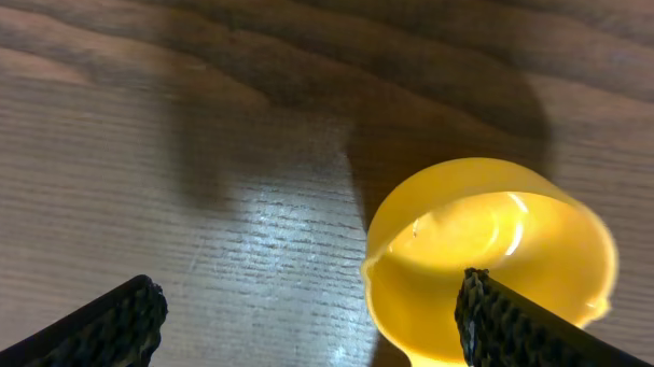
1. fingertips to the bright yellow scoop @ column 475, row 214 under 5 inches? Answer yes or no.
Yes.
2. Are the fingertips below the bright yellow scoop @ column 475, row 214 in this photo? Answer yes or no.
Yes.
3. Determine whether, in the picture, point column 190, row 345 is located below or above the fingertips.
Below.
